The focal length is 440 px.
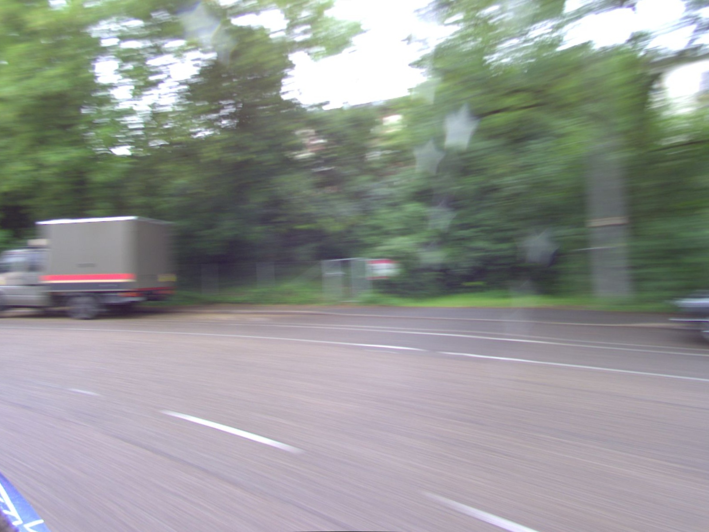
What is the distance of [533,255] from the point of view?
17.6 meters

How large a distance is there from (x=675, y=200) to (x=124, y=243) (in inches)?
606

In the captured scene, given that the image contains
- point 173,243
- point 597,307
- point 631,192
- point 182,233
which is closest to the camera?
point 597,307

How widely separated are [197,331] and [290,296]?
5990mm

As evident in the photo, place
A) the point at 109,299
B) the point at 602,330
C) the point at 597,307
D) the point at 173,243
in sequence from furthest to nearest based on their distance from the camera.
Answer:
the point at 173,243
the point at 109,299
the point at 597,307
the point at 602,330

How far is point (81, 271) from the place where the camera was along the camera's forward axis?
13470 mm

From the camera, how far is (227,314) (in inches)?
574

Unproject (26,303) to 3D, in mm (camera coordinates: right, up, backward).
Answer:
(-10490, -1164, -14004)

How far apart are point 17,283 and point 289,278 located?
898 cm

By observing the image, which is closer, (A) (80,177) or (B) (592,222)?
(B) (592,222)

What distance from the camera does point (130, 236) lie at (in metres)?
13.2

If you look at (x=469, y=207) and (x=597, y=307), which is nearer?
(x=597, y=307)

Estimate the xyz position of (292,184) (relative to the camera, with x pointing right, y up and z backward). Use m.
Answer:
(-2.04, 2.58, -14.39)

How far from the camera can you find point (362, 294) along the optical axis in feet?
50.2

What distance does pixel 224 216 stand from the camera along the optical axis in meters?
18.5

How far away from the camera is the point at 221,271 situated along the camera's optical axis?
727 inches

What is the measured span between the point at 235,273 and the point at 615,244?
14.0 meters

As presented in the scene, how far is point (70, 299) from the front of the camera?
46.3 ft

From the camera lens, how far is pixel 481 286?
1940cm

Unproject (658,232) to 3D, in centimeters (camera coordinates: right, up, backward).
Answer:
(702, 74, -1030)

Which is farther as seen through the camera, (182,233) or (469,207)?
(469,207)

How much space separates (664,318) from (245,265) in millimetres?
14162

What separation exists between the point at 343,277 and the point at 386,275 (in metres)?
2.64
